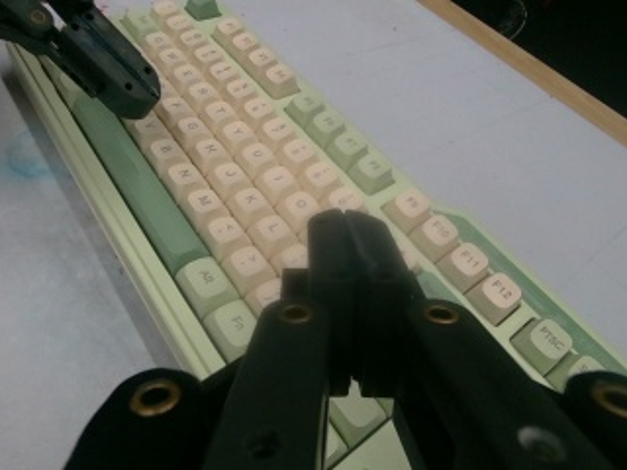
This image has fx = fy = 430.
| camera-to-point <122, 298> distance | 187 mm |
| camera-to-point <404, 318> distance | 75 mm |
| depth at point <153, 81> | 180 mm |
